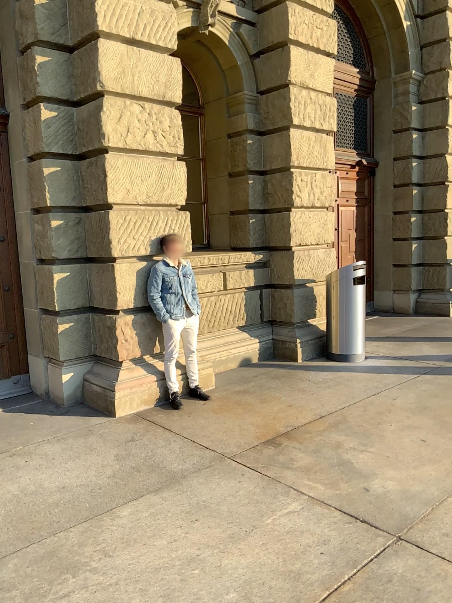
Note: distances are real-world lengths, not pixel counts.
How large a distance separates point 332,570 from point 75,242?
3721 mm

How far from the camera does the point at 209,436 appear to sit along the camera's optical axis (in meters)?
4.20

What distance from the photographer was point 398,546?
8.65 feet

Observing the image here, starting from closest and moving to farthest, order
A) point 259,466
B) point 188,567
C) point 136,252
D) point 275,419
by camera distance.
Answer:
point 188,567 → point 259,466 → point 275,419 → point 136,252

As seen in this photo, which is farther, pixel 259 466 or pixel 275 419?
pixel 275 419

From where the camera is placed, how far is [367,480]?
332 centimetres

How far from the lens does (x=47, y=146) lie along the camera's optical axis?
4.80 metres

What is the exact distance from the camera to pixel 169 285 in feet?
16.1

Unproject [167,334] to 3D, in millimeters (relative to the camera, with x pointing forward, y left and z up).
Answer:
(4938, 573, -392)

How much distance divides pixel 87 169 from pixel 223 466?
3.06 m

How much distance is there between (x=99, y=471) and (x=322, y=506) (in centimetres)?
160

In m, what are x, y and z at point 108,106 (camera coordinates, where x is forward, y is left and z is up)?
(4.69, 1.10, 1.77)

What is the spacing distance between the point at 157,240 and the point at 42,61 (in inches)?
77.4

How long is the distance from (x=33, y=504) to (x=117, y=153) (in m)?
3.11

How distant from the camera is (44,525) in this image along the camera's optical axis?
9.67 ft

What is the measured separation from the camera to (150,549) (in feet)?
8.84

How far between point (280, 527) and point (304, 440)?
125cm

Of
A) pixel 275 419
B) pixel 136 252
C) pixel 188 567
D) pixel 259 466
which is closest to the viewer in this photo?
pixel 188 567

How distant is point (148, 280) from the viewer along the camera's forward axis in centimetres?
493

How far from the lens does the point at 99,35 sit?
4.62 metres

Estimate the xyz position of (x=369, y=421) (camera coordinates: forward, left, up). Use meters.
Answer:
(4.37, -1.27, -1.11)
